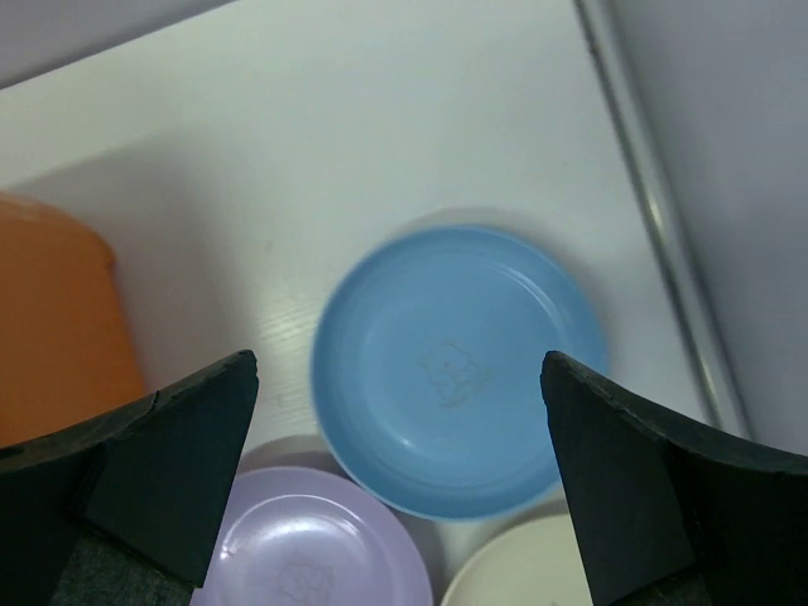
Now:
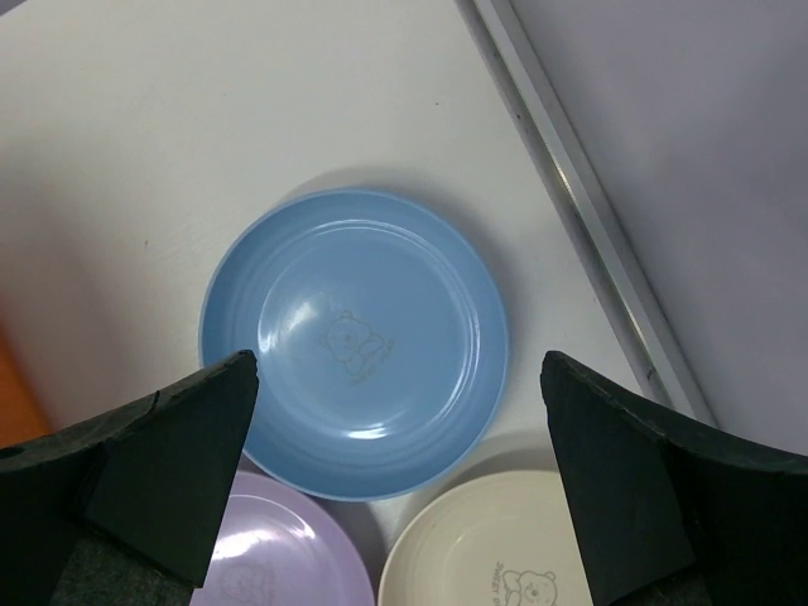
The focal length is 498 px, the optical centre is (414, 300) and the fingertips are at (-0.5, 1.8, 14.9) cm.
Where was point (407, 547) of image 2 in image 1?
[473, 572]
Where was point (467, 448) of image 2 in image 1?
[547, 487]
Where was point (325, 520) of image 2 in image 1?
[397, 532]
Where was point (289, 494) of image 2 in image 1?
[368, 502]
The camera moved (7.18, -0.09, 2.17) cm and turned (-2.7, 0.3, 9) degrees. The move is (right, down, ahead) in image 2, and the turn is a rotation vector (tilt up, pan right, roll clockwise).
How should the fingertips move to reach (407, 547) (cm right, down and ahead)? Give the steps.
Match in image 1: (473, 572)
Lens distortion: small
Without the rotation = (473, 572) rotated by (2.7, -0.3, -9) degrees = (508, 530)
Shift in x = 508 − 407 = 101 px
Pixels from centre = 508 − 414 = 94 px
Depth = (focal length × move right − pixels from centre × move ahead) ÷ shift = (498 × 7.18 − 94 × 2.17) ÷ 101 = (3575.64 − 203.98) ÷ 101 = 3371.66 ÷ 101 = 33.4 cm
Right of the camera ≈ -0.5 cm
Down from the camera ≈ 16.7 cm
Offset = (right, down, depth) − fingertips = (-0.5, 16.7, 33.4) − (-0.5, 1.8, 14.9) = (0.0, 14.9, 18.5) cm
Between the fingers? no
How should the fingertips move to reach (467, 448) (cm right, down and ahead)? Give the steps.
Match in image 1: (547, 487)
Lens distortion: small
Without the rotation = (547, 487) rotated by (2.7, -0.3, -9) degrees = (568, 438)
Shift in x = 568 − 467 = 101 px
Pixels from centre = 568 − 414 = 154 px
Depth = (focal length × move right − pixels from centre × move ahead) ÷ shift = (498 × 7.18 − 154 × 2.17) ÷ 101 = (3575.64 − 334.18) ÷ 101 = 3241.46 ÷ 101 = 32.1 cm
Right of the camera = (x − centre x) × depth ÷ focal length = (467 − 414) × 32.1 ÷ 498 = 3.4 cm
Down from the camera = (y − centre y) × depth ÷ focal length = (448 − 300) × 32.1 ÷ 498 = 9.5 cm
Offset = (right, down, depth) − fingertips = (3.4, 9.5, 32.1) − (-0.5, 1.8, 14.9) = (3.9, 7.7, 17.2) cm
Between the fingers? no
